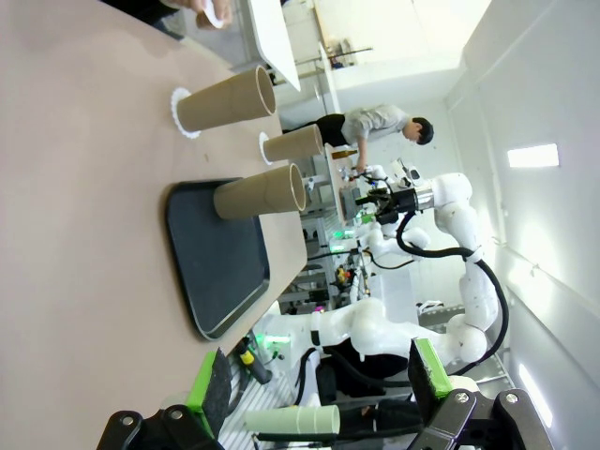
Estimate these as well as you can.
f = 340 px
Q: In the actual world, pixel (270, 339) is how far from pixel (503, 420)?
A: Estimated: 100.9 cm.
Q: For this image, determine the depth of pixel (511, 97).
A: Estimated at 287.1 cm.
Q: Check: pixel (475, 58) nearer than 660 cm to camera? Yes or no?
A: Yes
